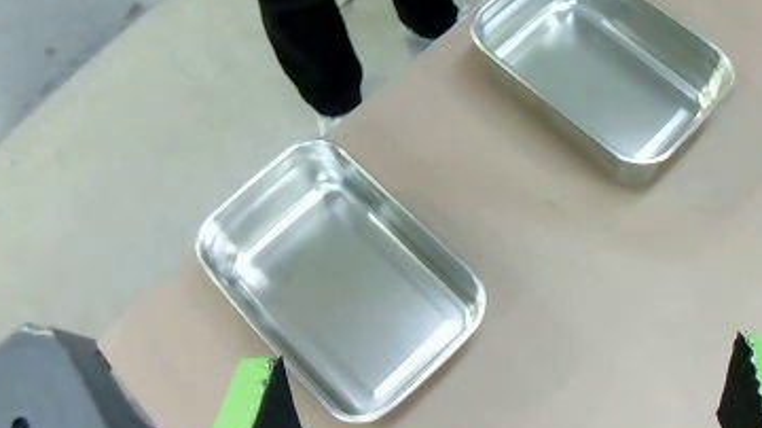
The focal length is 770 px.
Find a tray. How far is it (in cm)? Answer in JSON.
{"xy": [346, 284], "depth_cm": 54.0}
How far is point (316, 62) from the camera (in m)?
1.444
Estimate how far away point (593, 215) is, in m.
0.562
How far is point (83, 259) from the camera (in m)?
1.579
